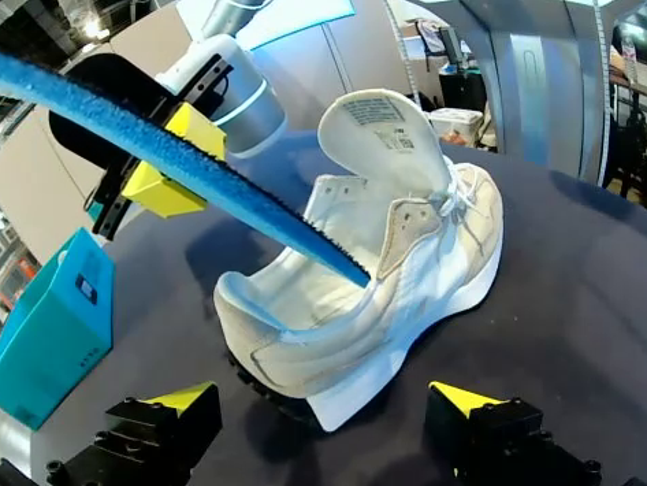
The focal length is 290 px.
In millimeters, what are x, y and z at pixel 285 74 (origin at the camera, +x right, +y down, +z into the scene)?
(-290, -1307, 1951)

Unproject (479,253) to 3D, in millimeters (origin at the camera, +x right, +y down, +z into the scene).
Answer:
(121, 6, 202)

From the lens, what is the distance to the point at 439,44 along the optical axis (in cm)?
216.2

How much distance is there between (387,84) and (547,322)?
9.053 feet

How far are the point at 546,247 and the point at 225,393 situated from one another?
1.131ft

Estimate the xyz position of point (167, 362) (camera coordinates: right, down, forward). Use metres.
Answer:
(-0.184, 0.134, 0.282)

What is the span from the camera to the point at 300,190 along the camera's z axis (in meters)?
0.493

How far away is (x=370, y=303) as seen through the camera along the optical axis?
15.1 cm

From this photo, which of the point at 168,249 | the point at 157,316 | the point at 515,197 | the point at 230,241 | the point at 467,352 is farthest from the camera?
the point at 168,249

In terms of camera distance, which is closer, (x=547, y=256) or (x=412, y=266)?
(x=412, y=266)

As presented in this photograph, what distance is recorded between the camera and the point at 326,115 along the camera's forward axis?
16.5 centimetres

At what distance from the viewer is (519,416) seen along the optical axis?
57 millimetres

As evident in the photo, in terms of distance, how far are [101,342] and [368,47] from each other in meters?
2.717

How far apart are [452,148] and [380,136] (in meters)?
0.331

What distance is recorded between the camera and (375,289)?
0.498 ft

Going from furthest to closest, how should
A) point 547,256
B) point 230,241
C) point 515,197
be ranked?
point 230,241 > point 515,197 > point 547,256

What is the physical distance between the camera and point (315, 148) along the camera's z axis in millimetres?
646

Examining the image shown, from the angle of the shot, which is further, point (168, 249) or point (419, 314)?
point (168, 249)

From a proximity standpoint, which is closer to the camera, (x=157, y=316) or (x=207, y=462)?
(x=207, y=462)

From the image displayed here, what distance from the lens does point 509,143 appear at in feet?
2.119

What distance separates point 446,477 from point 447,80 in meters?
2.684

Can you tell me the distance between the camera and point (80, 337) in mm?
300

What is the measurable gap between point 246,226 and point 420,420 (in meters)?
0.384
